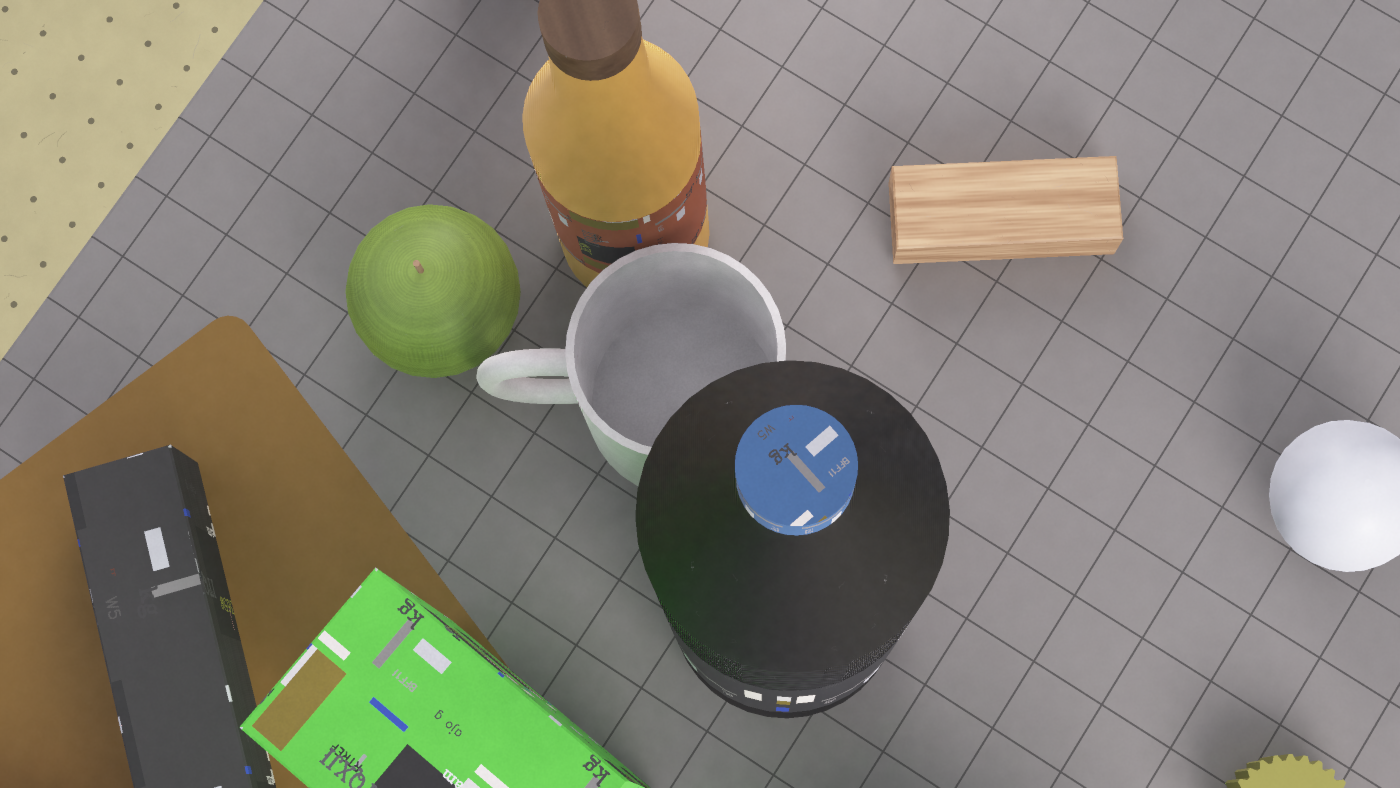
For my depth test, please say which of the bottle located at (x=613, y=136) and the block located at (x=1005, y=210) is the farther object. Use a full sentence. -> Of the pair the bottle located at (x=613, y=136) and the block located at (x=1005, y=210), the one farther out is the block.
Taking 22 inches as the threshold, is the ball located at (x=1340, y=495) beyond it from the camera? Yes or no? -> yes
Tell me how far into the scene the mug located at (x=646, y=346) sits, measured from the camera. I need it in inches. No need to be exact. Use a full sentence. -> In this image, the depth of the mug located at (x=646, y=346) is roughly 33 inches.
